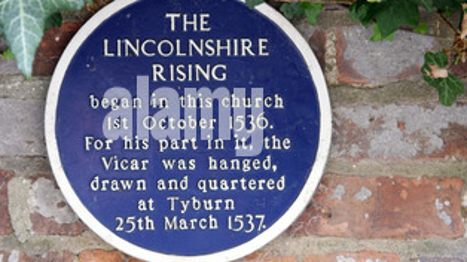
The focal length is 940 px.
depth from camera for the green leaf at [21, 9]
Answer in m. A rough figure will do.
0.73 m.
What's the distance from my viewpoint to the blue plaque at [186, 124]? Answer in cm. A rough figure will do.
96 cm.
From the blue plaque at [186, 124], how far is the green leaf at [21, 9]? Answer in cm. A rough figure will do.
28 cm.
